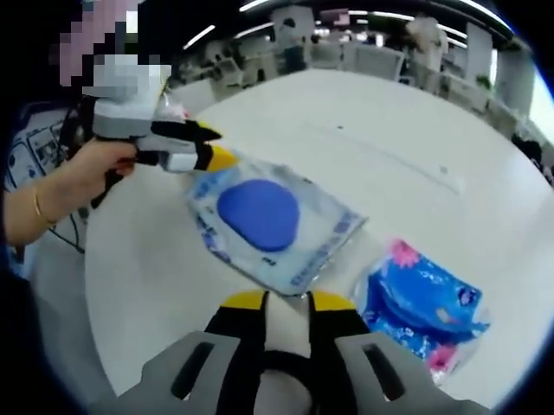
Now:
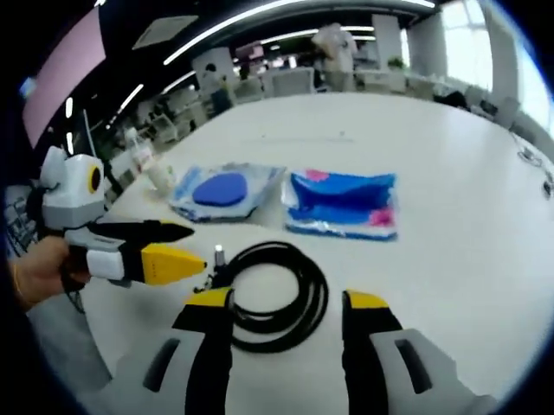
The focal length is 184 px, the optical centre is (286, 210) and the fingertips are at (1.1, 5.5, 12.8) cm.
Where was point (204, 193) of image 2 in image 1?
[236, 205]
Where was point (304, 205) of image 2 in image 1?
[370, 308]
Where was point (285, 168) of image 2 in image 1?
[364, 219]
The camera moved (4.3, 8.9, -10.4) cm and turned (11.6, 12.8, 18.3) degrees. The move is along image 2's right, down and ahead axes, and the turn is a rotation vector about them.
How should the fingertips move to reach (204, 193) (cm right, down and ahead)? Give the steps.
Same point in image 1: (236, 205)
Lens distortion: small
With the camera's turn undone = (236, 205) rotated by (-11.6, -12.8, -18.3) degrees = (194, 269)
Parallax in y = 269 - 193 = 76 px
Pixels from centre = 269 - 210 = 59 px
Depth = (focal length * move down - pixels from centre * move ahead) / parallax = (184 * 8.9 - 59 * (-10.4)) / 76 = (1637.6 - (-613.6)) / 76 = 2251.2 / 76 = 29.6 cm
Right of the camera ~ -14.1 cm
Down from the camera ~ -3.1 cm
Offset = (right, down, depth) - fingertips = (-14.1, -3.1, 29.6) - (1.1, 5.5, 12.8) = (-15.2, -8.6, 16.8) cm
Between the fingers? no
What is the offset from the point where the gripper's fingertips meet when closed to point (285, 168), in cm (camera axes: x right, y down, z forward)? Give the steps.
Same point in image 1: (364, 219)
Lens distortion: small
With the camera's turn undone = (364, 219) rotated by (-11.6, -12.8, -18.3) degrees = (325, 237)
Parallax in y = 237 - 168 = 69 px
Pixels from centre = 237 - 210 = 27 px
Depth = (focal length * move down - pixels from centre * move ahead) / parallax = (184 * 8.9 - 27 * (-10.4)) / 69 = (1637.6 - (-280.8)) / 69 = 1918.4 / 69 = 27.8 cm
Right of the camera ~ -0.1 cm
Down from the camera ~ -6.6 cm
Offset = (right, down, depth) - fingertips = (-0.1, -6.6, 27.8) - (1.1, 5.5, 12.8) = (-1.2, -12.1, 15.0) cm
Between the fingers? no
